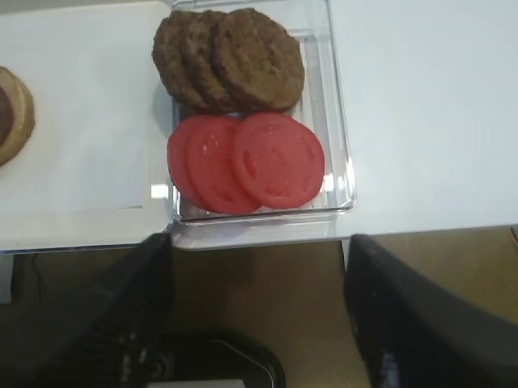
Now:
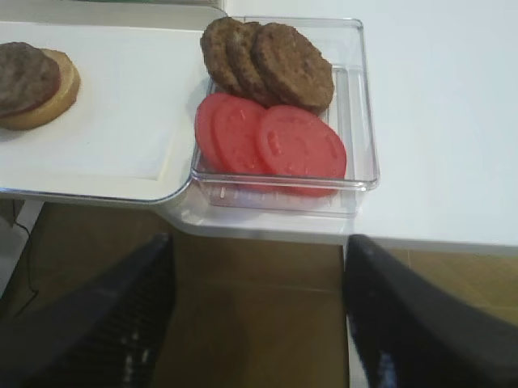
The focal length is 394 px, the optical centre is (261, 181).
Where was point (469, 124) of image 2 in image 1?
[446, 91]
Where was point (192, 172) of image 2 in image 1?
[175, 216]
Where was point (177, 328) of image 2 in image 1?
hidden
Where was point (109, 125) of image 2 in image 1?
[78, 149]
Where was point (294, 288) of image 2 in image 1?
hidden
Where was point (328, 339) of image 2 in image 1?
hidden
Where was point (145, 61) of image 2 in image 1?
[94, 58]
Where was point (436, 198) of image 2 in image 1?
[413, 186]
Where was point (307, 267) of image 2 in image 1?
hidden
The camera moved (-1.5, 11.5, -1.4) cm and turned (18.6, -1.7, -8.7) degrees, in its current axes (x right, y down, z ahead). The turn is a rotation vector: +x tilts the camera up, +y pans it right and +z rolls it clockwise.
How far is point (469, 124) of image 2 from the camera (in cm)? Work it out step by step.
Match in image 1: (446, 91)
Lens distortion: small
With the camera's turn undone = (446, 91) rotated by (-18.6, 1.7, 8.7) degrees = (461, 250)
Disparity in y = 250 - 124 = 126 px
Pixels from centre = 250 - 181 = 69 px
Depth = (focal length × move down - pixels from centre × move ahead) / disparity = (394 × 11.5 - 69 × (-1.4)) / 126 = (4531 - (-96.6)) / 126 = 4627.6 / 126 = 36.7 cm
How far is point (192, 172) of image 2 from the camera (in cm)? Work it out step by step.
Match in image 1: (175, 216)
Lens distortion: small
With the camera's turn undone = (175, 216) rotated by (-18.6, 1.7, 8.7) degrees = (166, 338)
Disparity in y = 338 - 172 = 166 px
Pixels from centre = 338 - 181 = 157 px
Depth = (focal length × move down - pixels from centre × move ahead) / disparity = (394 × 11.5 - 157 × (-1.4)) / 166 = (4531 - (-219.8)) / 166 = 4750.8 / 166 = 28.6 cm
